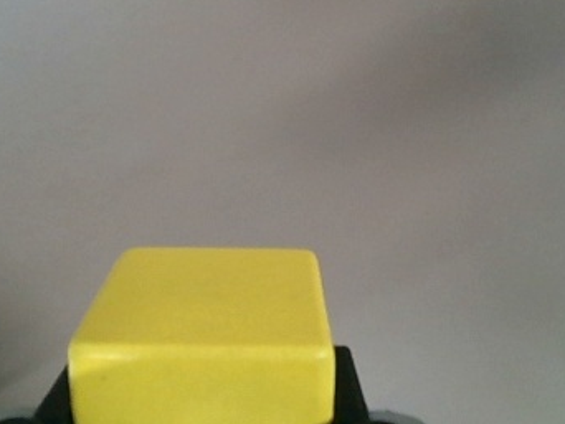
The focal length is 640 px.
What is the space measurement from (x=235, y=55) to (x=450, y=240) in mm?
224

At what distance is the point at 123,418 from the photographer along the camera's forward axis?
12.4 centimetres

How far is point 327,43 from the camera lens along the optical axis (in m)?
0.428

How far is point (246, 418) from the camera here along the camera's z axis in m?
0.126

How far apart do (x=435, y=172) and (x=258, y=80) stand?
15.1 cm

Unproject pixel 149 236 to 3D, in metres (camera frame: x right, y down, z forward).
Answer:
(-0.100, 0.018, 0.483)

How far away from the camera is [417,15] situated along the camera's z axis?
0.425 meters

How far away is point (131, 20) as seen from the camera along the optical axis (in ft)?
1.337

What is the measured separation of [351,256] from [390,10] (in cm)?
19.1

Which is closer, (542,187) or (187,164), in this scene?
(187,164)

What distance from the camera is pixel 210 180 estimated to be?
0.467 metres

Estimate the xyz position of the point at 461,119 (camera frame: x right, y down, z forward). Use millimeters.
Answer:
(130, -68, 463)

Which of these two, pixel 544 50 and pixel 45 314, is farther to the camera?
pixel 45 314

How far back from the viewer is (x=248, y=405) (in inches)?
4.92

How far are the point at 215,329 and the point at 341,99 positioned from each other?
340mm

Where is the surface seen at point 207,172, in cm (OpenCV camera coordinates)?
(-5.5, -3.0, 46.3)

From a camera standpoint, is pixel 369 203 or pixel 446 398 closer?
pixel 369 203

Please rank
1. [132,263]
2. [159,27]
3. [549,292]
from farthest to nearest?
[549,292] > [159,27] > [132,263]

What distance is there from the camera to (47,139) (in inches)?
17.31

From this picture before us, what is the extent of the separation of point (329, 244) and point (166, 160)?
5.59 inches

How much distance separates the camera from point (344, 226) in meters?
0.495

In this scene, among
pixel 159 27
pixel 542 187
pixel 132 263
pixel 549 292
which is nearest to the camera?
pixel 132 263

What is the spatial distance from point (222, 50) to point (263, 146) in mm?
76
